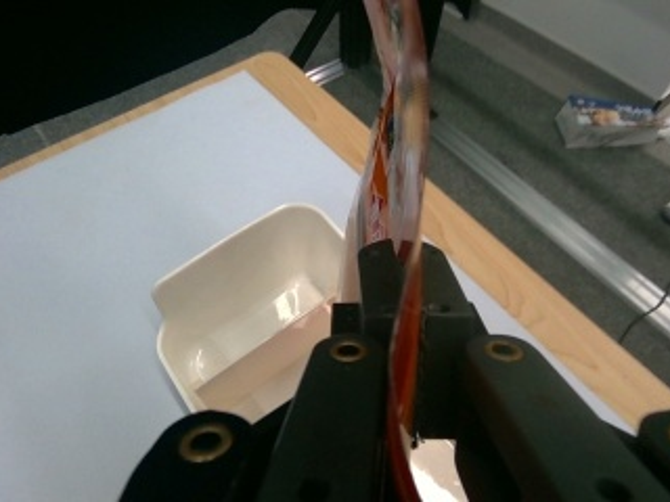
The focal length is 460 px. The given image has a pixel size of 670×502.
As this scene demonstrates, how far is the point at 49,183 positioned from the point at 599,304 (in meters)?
1.102

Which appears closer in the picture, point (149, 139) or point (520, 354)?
point (520, 354)

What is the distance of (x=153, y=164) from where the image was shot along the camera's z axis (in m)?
0.470

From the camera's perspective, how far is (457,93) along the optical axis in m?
1.444

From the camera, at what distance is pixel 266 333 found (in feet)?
1.206

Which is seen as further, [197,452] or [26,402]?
[26,402]

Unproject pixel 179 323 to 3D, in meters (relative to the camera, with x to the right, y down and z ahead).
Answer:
(-0.108, 0.050, 0.323)

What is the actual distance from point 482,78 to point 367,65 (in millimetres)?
384

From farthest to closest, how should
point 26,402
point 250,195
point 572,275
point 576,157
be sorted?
point 576,157 → point 572,275 → point 250,195 → point 26,402

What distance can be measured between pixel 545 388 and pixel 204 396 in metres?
0.270

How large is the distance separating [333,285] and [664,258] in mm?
1114

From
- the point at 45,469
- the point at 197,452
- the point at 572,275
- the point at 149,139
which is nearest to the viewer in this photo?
the point at 197,452

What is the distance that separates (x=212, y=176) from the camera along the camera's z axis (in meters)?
0.460

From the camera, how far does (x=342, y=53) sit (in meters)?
1.510

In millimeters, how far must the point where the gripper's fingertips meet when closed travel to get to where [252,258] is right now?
233

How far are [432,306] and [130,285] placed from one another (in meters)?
0.370

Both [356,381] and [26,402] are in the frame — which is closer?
[356,381]

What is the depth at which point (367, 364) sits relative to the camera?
69mm

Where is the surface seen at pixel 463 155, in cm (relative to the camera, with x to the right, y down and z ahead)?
(37.6, -27.7, 130.7)

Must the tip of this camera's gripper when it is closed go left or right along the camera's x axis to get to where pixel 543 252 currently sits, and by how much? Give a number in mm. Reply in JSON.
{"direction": "right", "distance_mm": 515}

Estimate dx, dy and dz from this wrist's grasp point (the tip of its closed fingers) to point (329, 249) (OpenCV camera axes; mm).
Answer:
(-18, -7, 228)

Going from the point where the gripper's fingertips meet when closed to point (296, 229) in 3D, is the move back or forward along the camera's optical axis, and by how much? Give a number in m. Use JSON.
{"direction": "forward", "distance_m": 0.225}

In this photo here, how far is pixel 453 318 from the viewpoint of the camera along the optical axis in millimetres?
78

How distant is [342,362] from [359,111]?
4.657ft

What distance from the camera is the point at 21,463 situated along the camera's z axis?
0.326 meters

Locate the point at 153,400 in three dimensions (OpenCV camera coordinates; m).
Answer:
(-0.134, 0.112, 0.345)

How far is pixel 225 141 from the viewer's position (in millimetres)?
485
